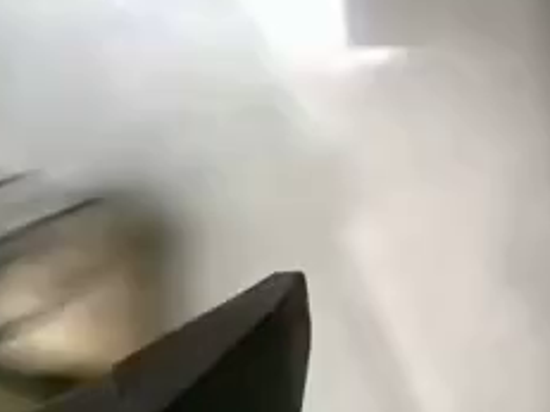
Comparing how far the surface at (251, 396) and the surface at (27, 291) are from the camera, the farther is the surface at (27, 291).
Measured from the camera, the surface at (129, 48) is 252 millimeters away.
In camera coordinates, the surface at (303, 198) has a depth of 258 millimeters.
The distance of the surface at (382, 277) from the surface at (129, 48) is about 109 millimeters.
The surface at (51, 72) appears at a camera distance of 261 millimeters.
